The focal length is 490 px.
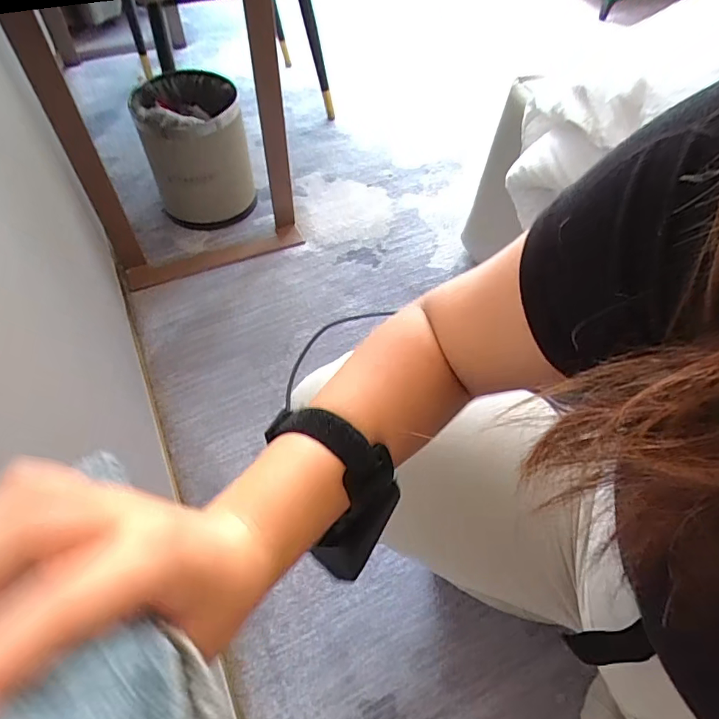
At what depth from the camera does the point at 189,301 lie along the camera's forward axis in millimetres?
1042

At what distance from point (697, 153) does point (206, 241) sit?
1.13 meters

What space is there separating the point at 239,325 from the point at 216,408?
0.666 feet

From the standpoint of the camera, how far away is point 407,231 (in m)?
1.24

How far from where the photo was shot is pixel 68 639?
0.14 m

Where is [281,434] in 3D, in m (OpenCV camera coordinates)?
(-0.045, 0.043, 0.281)

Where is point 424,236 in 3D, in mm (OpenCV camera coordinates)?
(164, -308, 1232)

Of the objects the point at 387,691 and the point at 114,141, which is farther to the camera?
the point at 114,141

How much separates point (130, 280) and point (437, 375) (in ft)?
3.17

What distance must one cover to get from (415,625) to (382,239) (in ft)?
2.78

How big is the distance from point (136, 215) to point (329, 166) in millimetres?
544

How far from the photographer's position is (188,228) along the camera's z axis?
1.22m

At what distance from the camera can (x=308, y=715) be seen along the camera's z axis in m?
0.64

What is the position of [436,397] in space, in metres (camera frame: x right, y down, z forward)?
(0.049, 0.024, 0.310)

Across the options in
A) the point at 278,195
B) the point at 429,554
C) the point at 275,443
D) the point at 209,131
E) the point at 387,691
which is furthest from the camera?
the point at 278,195

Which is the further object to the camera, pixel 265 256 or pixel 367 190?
pixel 367 190

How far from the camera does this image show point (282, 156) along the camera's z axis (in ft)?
3.31

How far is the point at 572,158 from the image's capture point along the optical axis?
22.67 inches

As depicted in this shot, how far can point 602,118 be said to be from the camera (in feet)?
1.63

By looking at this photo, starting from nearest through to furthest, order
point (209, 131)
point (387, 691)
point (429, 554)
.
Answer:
point (429, 554) < point (387, 691) < point (209, 131)

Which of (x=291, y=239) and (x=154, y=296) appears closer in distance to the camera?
(x=154, y=296)

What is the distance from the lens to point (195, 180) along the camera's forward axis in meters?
1.13

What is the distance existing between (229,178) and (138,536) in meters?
1.11
